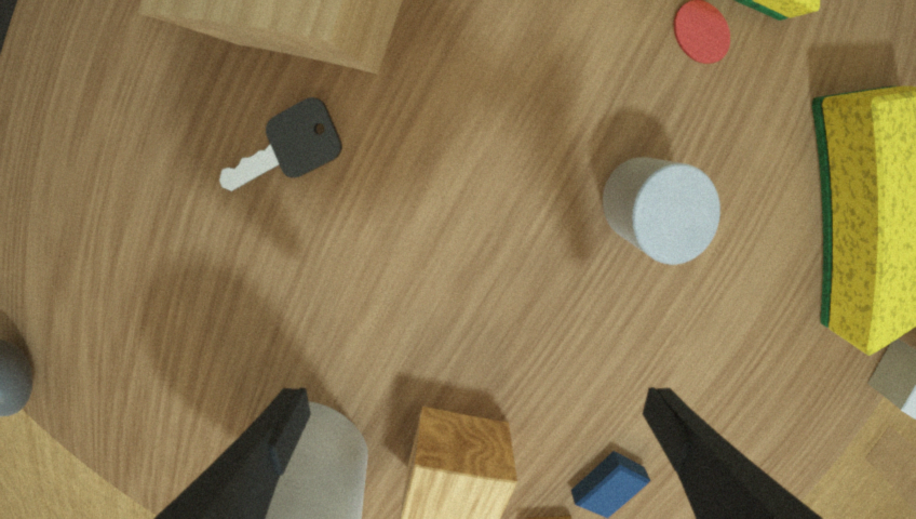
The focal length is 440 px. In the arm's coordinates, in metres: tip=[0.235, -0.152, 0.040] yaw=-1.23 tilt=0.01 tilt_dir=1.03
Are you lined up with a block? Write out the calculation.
Block: pixel (458, 468)
Going straight down, the gripper lands at: (474, 320)
Offset right in the image ≈ -0.005 m
Offset up in the image ≈ -0.042 m
Image right, in the arm's axes = (cos(yaw), sin(yaw)) = (cos(-1.23), sin(-1.23)) = (0.334, -0.942)
Image up, in the arm's axes = (-sin(yaw), cos(yaw)) = (0.942, 0.334)
Move = offset right × image right + offset up × image up = -0.005 × (0.334, -0.942) + (-0.042) × (0.942, 0.334) = (-0.041, -0.009) m
Target = tip + move = (0.235, -0.152) + (-0.041, -0.009) = (0.194, -0.161) m
Distance to move = √((-0.041)² + (-0.009)²) = 0.042 m
Lined up (within 0.02 m)? 0.042 ≥ 0.02, so no
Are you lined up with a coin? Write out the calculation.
Coin: pixel (701, 31)
Going straight down, the gripper lands at: (474, 320)
Offset right in the image ≈ 0.080 m
Offset up in the image ≈ 0.109 m
Image right, in the arm's axes = (cos(yaw), sin(yaw)) = (cos(-1.23), sin(-1.23)) = (0.334, -0.942)
Image up, in the arm's axes = (-sin(yaw), cos(yaw)) = (0.942, 0.334)
Move = offset right × image right + offset up × image up = 0.080 × (0.334, -0.942) + 0.109 × (0.942, 0.334) = (0.129, -0.039) m
Target = tip + move = (0.235, -0.152) + (0.129, -0.039) = (0.364, -0.191) m
Distance to move = √(0.129² + (-0.039)²) = 0.135 m
Lined up (within 0.02 m)? 0.135 ≥ 0.02, so no
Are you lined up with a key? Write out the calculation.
Key: pixel (291, 145)
Going straight down, the gripper lands at: (474, 320)
Offset right in the image ≈ -0.064 m
Offset up in the image ≈ 0.063 m
Image right, in the arm's axes = (cos(yaw), sin(yaw)) = (cos(-1.23), sin(-1.23)) = (0.334, -0.942)
Image up, in the arm's axes = (-sin(yaw), cos(yaw)) = (0.942, 0.334)
Move = offset right × image right + offset up × image up = -0.064 × (0.334, -0.942) + 0.063 × (0.942, 0.334) = (0.038, 0.081) m
Target = tip + move = (0.235, -0.152) + (0.038, 0.081) = (0.273, -0.071) m
Distance to move = √(0.038² + 0.081²) = 0.089 m
Lined up (within 0.02 m)? 0.089 ≥ 0.02, so no
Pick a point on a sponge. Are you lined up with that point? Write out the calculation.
Sponge: pixel (867, 213)
Going straight down, the gripper lands at: (474, 320)
Offset right in the image ≈ 0.150 m
Offset up in the image ≈ 0.052 m
Image right, in the arm's axes = (cos(yaw), sin(yaw)) = (cos(-1.23), sin(-1.23)) = (0.334, -0.942)
Image up, in the arm's axes = (-sin(yaw), cos(yaw)) = (0.942, 0.334)
Move = offset right × image right + offset up × image up = 0.150 × (0.334, -0.942) + 0.052 × (0.942, 0.334) = (0.099, -0.124) m
Target = tip + move = (0.235, -0.152) + (0.099, -0.124) = (0.334, -0.276) m
Distance to move = √(0.099² + (-0.124)²) = 0.159 m
Lined up (within 0.02 m)? 0.159 ≥ 0.02, so no
